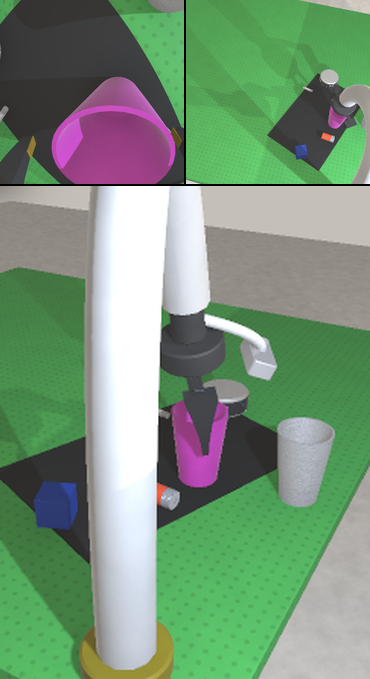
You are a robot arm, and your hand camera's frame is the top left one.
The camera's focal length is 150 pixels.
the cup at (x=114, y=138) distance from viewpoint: 14.8 cm
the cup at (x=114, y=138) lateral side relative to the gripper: Right
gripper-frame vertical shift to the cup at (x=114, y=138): 3.3 cm down
